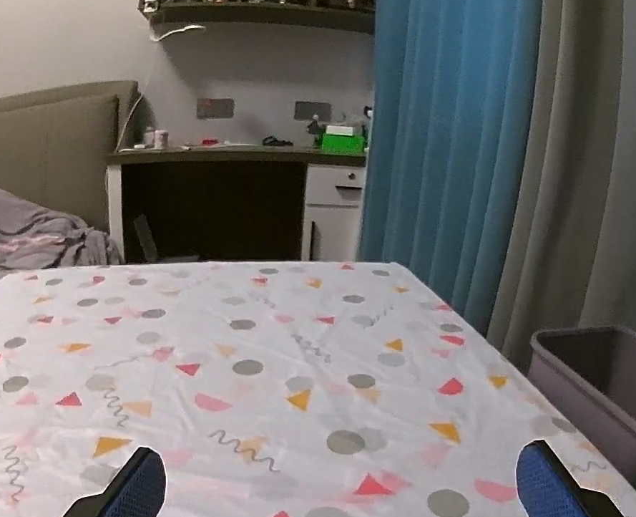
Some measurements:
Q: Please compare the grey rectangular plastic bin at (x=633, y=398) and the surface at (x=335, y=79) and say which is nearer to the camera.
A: grey rectangular plastic bin at (x=633, y=398)
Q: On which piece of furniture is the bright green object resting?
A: The bright green object is resting on the desk.
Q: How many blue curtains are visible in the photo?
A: There is one blue curtain visible.
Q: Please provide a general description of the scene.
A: The photo shows an indoor room with a large flat surface in the foreground, covered by a white sheet printed with colourful shapes. Behind it are a padded grey-brown panel and a desk holding various small items, with a shelf mounted on the wall above. Curtains hang on the right side, and an open container stands near them.
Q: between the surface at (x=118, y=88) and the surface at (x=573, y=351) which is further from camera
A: surface at (x=118, y=88)
